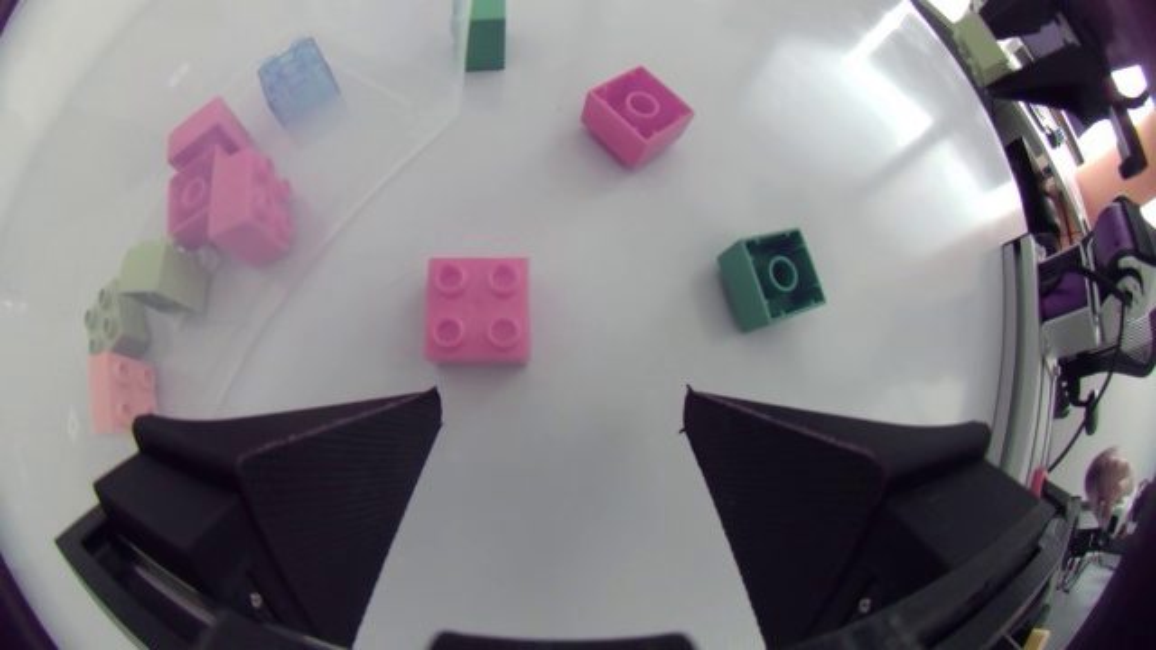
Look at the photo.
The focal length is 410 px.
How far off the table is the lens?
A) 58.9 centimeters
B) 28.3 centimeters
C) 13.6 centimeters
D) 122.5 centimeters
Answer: C
